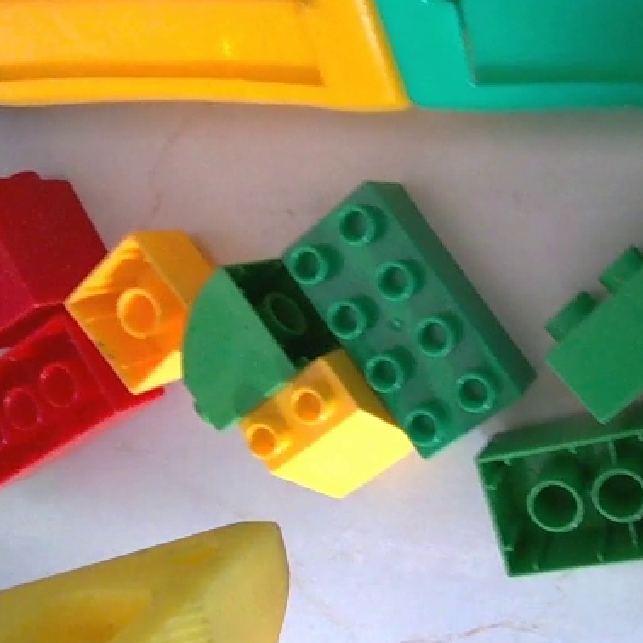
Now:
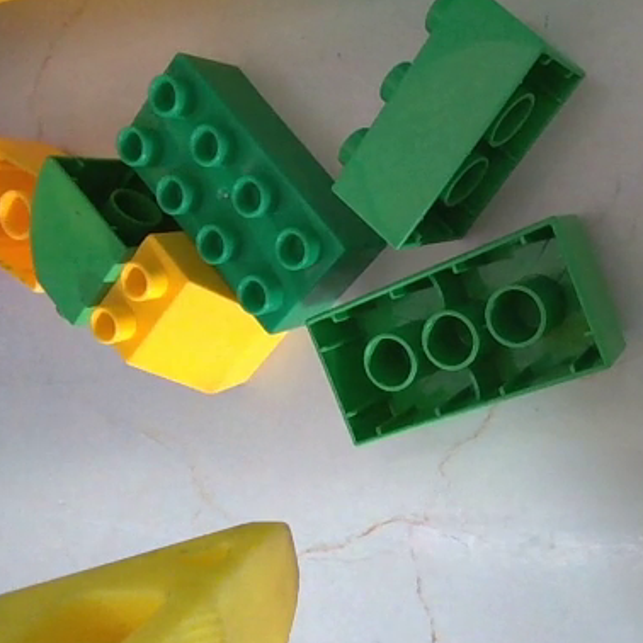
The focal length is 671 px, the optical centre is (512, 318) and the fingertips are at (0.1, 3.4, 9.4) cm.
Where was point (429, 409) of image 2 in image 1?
[591, 553]
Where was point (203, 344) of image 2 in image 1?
[350, 460]
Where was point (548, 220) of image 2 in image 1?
out of view
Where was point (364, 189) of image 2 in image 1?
[579, 367]
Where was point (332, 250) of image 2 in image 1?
[508, 395]
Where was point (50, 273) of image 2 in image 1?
[200, 378]
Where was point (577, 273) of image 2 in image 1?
out of view
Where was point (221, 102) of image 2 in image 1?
[407, 238]
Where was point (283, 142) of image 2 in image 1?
[456, 277]
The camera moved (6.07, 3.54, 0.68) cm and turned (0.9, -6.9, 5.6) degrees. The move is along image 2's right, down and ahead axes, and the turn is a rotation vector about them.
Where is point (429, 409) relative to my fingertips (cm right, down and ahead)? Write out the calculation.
In image 1: (591, 553)
Lens distortion: small
Corrected for the turn = (591, 553) rotated by (-0.9, 6.9, -5.6) degrees = (699, 558)
Shift in x = 699 − 429 = 270 px
Pixels from centre = 699 − 512 = 187 px
Depth = (focal length × move right − pixels from centre × move ahead) / shift = (671 × 6.07 − 187 × 0.68) / 270 = (4072.97 − 127.16) / 270 = 3945.81 / 270 = 14.6 cm
Right of the camera = (x − centre x) × depth / focal length = (429 − 512) × 14.6 / 671 = -1.8 cm
Down from the camera = (y − centre y) × depth / focal length = (409 − 318) × 14.6 / 671 = 2.0 cm
Offset = (right, down, depth) − fingertips = (-1.8, 2.0, 14.6) − (0.1, 3.4, 9.4) = (-1.9, -1.4, 5.2) cm
Is that point where the fingertips would close? no
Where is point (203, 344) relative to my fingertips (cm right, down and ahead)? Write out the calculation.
In image 1: (350, 460)
Lens distortion: small
Corrected for the turn = (350, 460) rotated by (-0.9, 6.9, -5.6) degrees = (448, 479)
Shift in x = 448 − 203 = 245 px
Pixels from centre = 448 − 512 = -64 px
Depth = (focal length × move right − pixels from centre × move ahead) / shift = (671 × 6.07 − (-64) × 0.68) / 245 = (4072.97 − (-43.52)) / 245 = 4116.49 / 245 = 16.8 cm
Right of the camera = (x − centre x) × depth / focal length = (203 − 512) × 16.8 / 671 = -7.7 cm
Down from the camera = (y − centre y) × depth / focal length = (344 − 318) × 16.8 / 671 = 0.7 cm
Offset = (right, down, depth) − fingertips = (-7.7, 0.7, 16.8) − (0.1, 3.4, 9.4) = (-7.8, -2.7, 7.4) cm
Is that point where the fingertips would close? no
